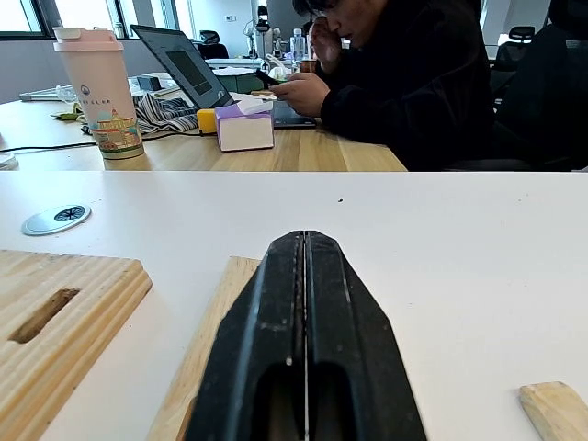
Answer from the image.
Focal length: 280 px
From the image, the width of the cup is estimated at 3.0 in.
The cup sits 16.0 in from the camera.
